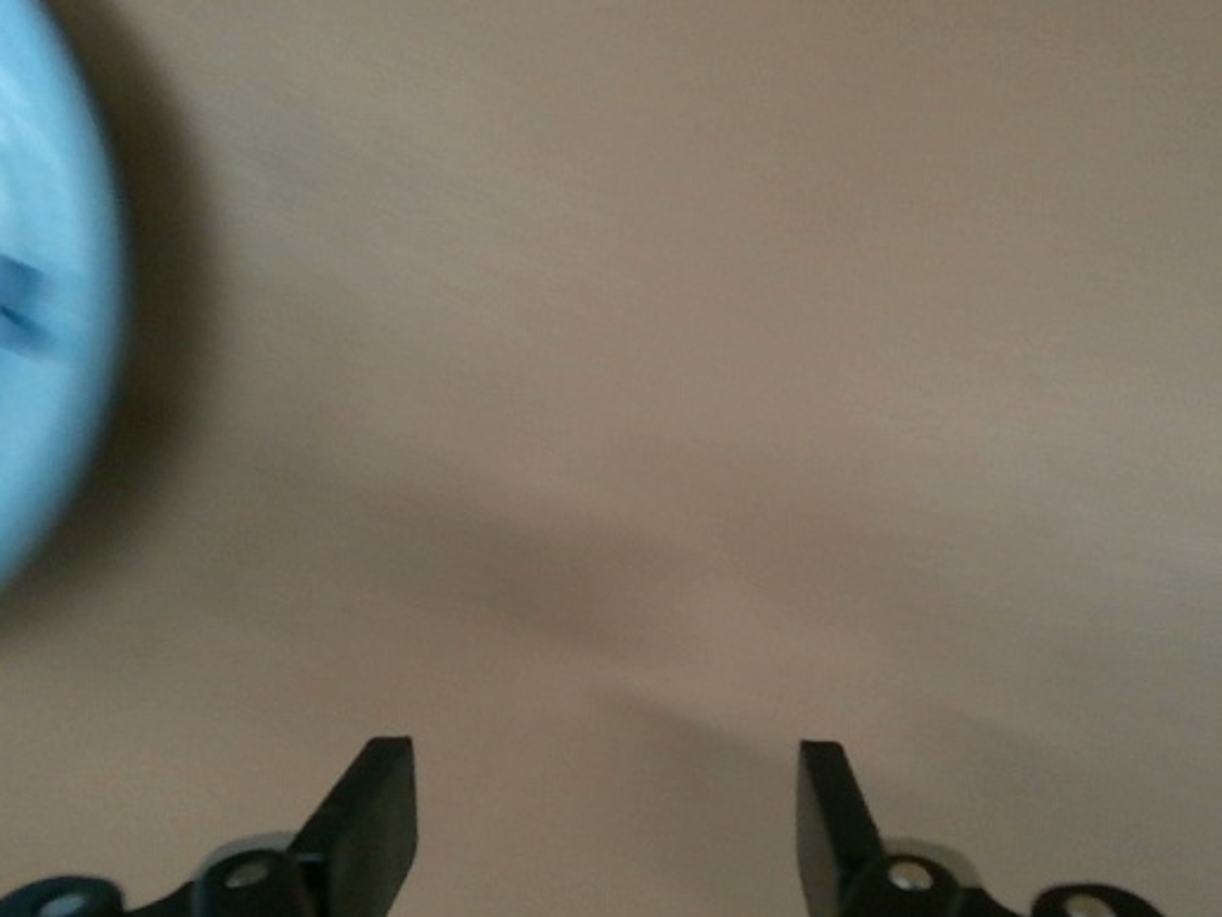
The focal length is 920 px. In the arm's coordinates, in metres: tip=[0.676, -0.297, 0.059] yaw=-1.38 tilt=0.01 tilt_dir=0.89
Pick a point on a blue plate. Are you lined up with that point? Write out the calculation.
Blue plate: at (8, 240)
Going straight down, the gripper lands at: (622, 694)
Error right in the image: about -0.139 m
Error up in the image: about 0.114 m
Image right, in the arm's axes = (cos(yaw), sin(yaw)) = (cos(-1.38), sin(-1.38)) = (0.190, -0.982)
Image up, in the arm's axes = (-sin(yaw), cos(yaw)) = (0.982, 0.190)
Move = error right * image right + error up * image up = -0.139 * (0.190, -0.982) + 0.114 * (0.982, 0.190) = (0.086, 0.158) m
Goal = tip + move = (0.676, -0.297) + (0.086, 0.158) = (0.762, -0.139) m
Length of the move = sqrt(0.086^2 + 0.158^2) = 0.180 m
Lined up (within 0.02 m)? 0.180 >= 0.02, so no
